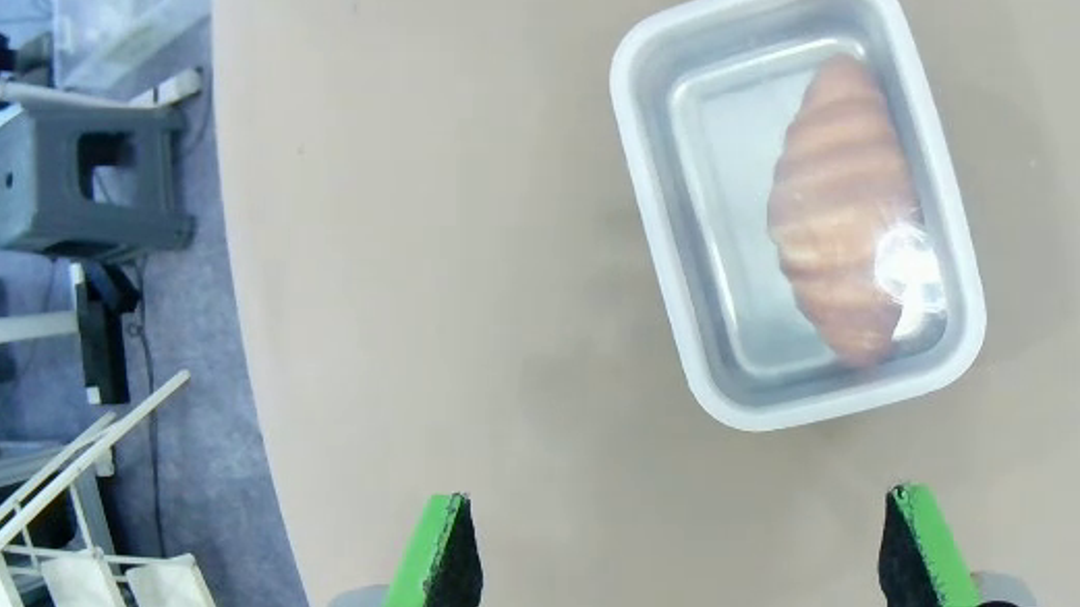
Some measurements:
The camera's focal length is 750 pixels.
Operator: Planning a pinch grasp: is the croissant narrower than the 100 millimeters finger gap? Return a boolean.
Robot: True
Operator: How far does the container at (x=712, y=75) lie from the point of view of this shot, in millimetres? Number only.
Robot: 370
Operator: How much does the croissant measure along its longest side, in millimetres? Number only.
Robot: 129
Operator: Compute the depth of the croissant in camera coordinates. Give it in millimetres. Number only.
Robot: 323
